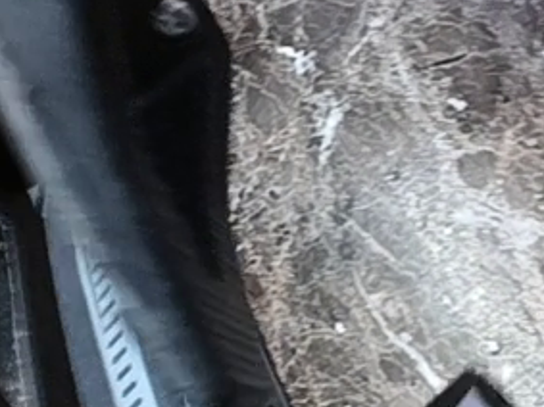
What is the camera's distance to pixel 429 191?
0.254m

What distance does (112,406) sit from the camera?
14.93 inches

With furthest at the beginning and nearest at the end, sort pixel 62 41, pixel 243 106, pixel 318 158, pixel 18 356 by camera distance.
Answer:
pixel 243 106, pixel 318 158, pixel 18 356, pixel 62 41

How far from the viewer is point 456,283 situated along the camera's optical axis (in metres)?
0.238

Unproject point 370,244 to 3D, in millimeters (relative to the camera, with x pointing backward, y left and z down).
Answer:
(-270, -40, 17)

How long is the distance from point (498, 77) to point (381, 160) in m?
0.061

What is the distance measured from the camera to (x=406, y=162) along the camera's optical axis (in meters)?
0.264

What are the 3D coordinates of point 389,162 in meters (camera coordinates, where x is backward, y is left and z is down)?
(-0.270, -0.049, -0.017)

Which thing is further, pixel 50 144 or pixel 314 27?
pixel 314 27

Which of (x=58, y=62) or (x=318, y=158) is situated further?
(x=318, y=158)

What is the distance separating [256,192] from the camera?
1.061 ft

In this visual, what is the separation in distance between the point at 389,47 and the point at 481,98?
0.181 ft

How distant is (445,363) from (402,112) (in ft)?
0.344

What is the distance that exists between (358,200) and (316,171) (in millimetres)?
29

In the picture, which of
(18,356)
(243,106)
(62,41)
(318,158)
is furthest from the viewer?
(243,106)

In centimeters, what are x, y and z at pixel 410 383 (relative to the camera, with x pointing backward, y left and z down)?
(-24.4, -5.2, 7.0)

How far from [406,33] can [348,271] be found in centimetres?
10.6

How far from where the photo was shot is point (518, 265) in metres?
0.222

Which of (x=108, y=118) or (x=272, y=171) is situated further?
(x=272, y=171)

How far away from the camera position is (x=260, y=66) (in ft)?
1.113

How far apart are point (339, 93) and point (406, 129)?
0.044m

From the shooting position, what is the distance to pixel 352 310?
0.270 m

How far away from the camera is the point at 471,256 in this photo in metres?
0.235
